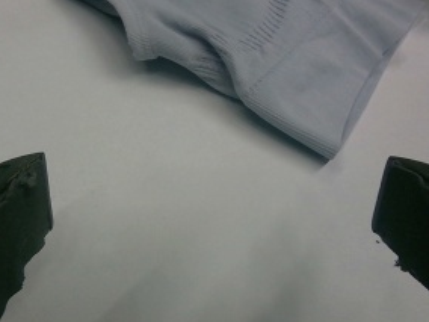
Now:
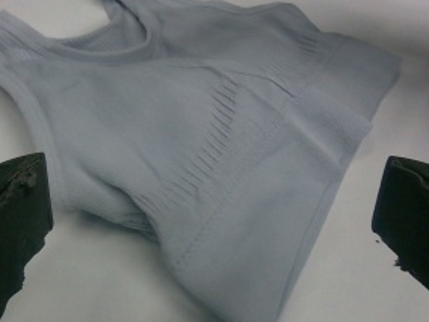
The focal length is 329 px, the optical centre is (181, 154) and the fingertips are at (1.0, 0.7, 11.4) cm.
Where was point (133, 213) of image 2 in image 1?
[205, 58]
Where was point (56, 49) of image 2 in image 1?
out of view
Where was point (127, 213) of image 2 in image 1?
[200, 58]
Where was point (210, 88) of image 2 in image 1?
out of view
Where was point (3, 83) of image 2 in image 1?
out of view
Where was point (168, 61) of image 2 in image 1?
out of view
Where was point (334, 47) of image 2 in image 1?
out of view
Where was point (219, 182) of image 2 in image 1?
[279, 45]
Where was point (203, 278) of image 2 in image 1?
[275, 101]
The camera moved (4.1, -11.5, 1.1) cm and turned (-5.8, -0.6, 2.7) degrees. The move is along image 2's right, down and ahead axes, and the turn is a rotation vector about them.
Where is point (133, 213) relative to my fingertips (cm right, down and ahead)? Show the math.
Same point in image 1: (205, 58)
Lens distortion: small
Without the rotation = (205, 58) rotated by (5.8, 0.6, -2.7) degrees = (204, 19)
Parallax in y = 19 − 213 = -194 px
Pixels from centre = 19 − 154 = -135 px
Depth = (focal length × move down − pixels from centre × move ahead) ÷ parallax = (329 × (-11.5) − (-135) × 1.1) ÷ (-194) = (-3783.5 − (-148.5)) ÷ (-194) = -3635 ÷ (-194) = 18.7 cm
Right of the camera = (x − centre x) × depth ÷ focal length = (133 − 181) × 18.7 ÷ 329 = -2.7 cm
Down from the camera = (y − centre y) × depth ÷ focal length = (213 − 154) × 18.7 ÷ 329 = 3.4 cm
From the fingertips = (right, down, depth) − fingertips = (-2.7, 3.4, 18.7) − (1.0, 0.7, 11.4) = (-3.7, 2.7, 7.3) cm
Between the fingers? no
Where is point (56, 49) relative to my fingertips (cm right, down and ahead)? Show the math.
Same point in image 1: out of view, so can't triangulate
Depth ≈ 25.7 cm
Right of the camera = (x − centre x) × depth ÷ focal length = (56 − 181) × 25.7 ÷ 329 = -9.8 cm
Down from the camera = (y − centre y) × depth ÷ focal length = (49 − 154) × 25.7 ÷ 329 = -8.2 cm
From the fingertips = (right, down, depth) − fingertips = (-9.8, -8.2, 25.7) − (1.0, 0.7, 11.4) = (-10.8, -8.9, 14.3) cm
Between the fingers? no
